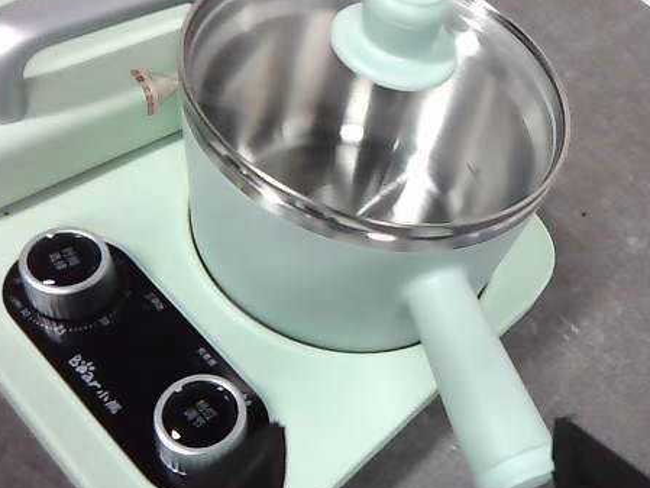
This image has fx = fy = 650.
Tell me the distance from the viewpoint to the knob at pixel x=64, y=265.
A: 25.7 cm B: 44.0 cm
A

Should the hand be moved left or right to match up with the knob at pixel x=64, y=265?
A: right B: left
B

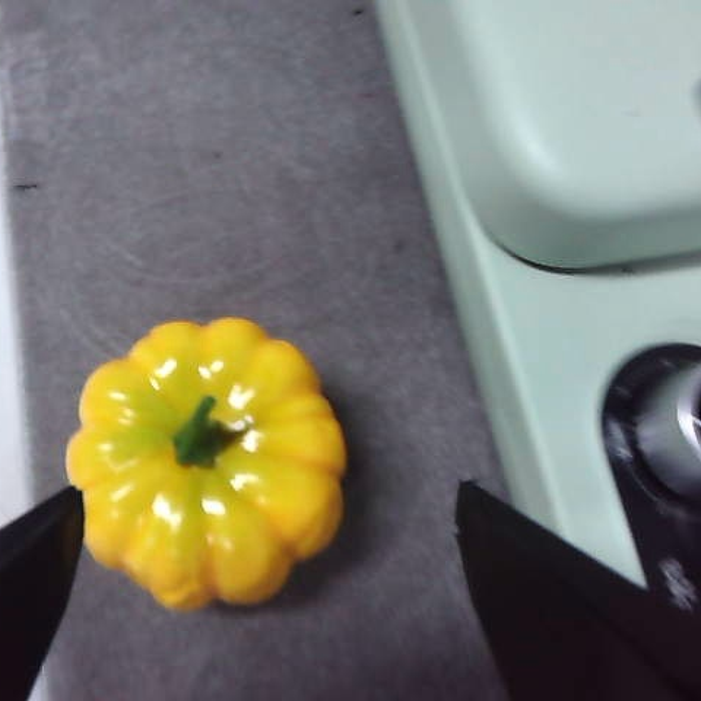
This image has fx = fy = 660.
Tell me the distance from the viewpoint to the knob at pixel x=682, y=419.
A: 15.6 cm B: 11.0 cm
A

Should the hand be moved left or right to match up with the knob at pixel x=682, y=419?
A: right B: left
A

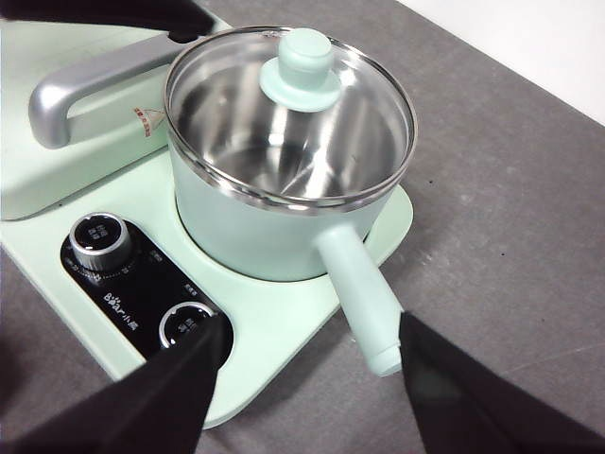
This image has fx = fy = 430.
Tell me the distance from the viewpoint to the knob at pixel x=99, y=238.
A: 26.3 cm B: 57.7 cm
A

Should the hand be moved left or right to match up with the knob at pixel x=99, y=238?
A: right B: left
B

